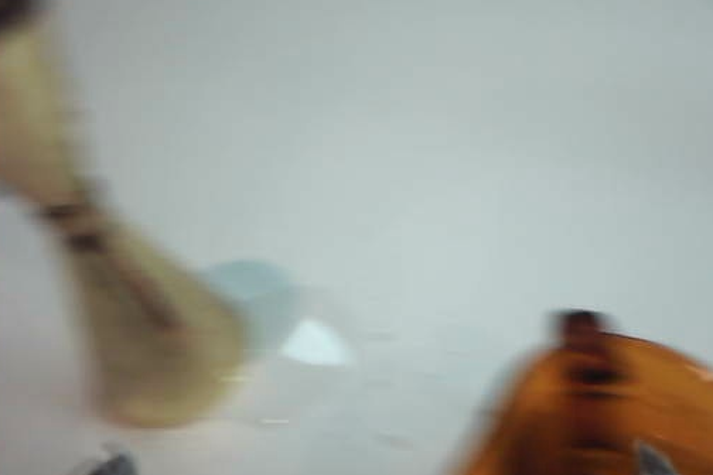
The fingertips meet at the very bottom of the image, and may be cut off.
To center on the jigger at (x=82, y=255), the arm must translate left.
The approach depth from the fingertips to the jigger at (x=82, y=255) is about 72 mm.
